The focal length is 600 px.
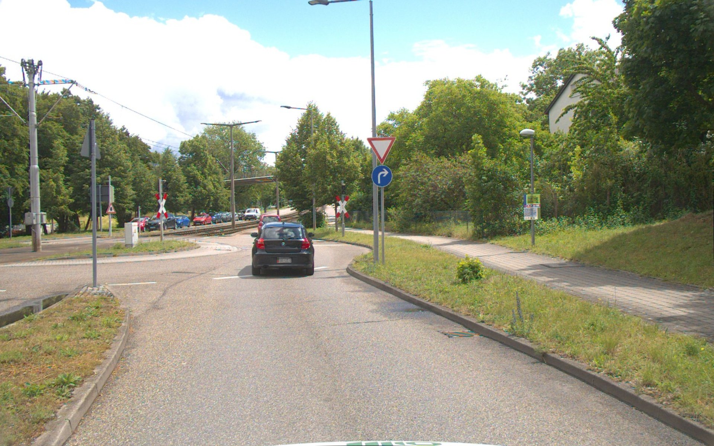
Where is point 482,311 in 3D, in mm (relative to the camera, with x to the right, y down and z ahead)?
(1812, 1331, 9086)

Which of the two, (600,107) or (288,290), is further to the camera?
(600,107)

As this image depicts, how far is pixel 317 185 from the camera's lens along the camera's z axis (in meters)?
46.5

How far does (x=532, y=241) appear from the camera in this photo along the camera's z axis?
75.8ft

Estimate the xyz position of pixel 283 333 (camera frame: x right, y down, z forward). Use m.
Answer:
(-1.12, 1.54, 8.50)

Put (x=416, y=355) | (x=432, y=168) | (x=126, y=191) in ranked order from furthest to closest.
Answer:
(x=126, y=191), (x=432, y=168), (x=416, y=355)

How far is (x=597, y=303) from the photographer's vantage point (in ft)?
29.9

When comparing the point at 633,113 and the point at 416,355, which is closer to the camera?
the point at 416,355

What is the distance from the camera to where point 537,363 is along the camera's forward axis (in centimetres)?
665

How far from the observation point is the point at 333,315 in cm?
994

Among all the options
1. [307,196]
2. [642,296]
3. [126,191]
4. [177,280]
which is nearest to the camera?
[642,296]

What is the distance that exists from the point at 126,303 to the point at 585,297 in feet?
26.0

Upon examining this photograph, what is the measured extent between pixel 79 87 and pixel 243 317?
2108cm

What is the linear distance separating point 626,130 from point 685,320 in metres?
11.1

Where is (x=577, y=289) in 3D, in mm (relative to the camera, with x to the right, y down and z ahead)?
(3967, 1244, 11114)

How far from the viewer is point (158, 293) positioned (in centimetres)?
1306

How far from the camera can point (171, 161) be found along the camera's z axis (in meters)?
78.2

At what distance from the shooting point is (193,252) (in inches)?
997

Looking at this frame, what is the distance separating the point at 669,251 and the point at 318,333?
31.8 feet

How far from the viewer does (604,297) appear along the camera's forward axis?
10.1 metres

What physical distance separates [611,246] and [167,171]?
6946cm

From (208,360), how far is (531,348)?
3.74 meters

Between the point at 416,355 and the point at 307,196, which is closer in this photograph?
the point at 416,355
